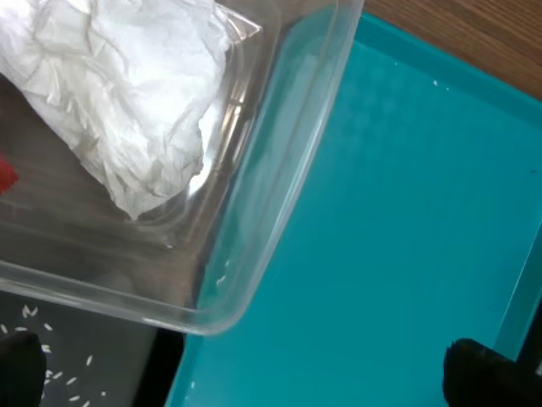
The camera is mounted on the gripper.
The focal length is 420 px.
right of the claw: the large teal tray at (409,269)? yes
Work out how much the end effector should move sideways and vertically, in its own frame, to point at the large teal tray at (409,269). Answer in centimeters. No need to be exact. right by 13, then down by 12
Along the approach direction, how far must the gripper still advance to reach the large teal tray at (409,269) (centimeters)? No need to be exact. 22
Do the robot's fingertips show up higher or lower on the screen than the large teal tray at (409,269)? lower
